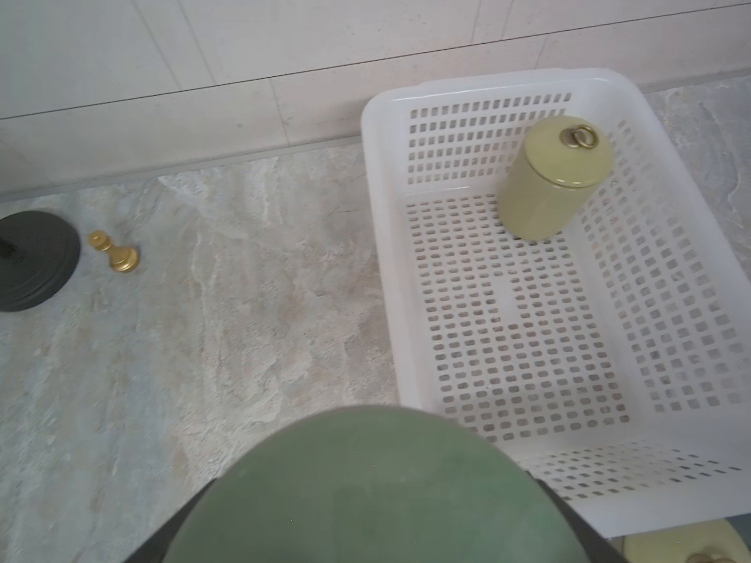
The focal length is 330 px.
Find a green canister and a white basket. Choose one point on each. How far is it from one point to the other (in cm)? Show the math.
Green canister: pixel (563, 162), depth ≈ 29.0 cm
White basket: pixel (593, 344), depth ≈ 32.8 cm
Difference across the image ≈ 16.1 cm
Depth difference = 32.8 - 29.0 = 3.8 cm
Distance = √(difference across the image² + depth difference²) = √(16.1² + 3.8²) = 16.5 cm
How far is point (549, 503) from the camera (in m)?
0.064
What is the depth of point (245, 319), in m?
0.339
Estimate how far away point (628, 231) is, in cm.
31.2
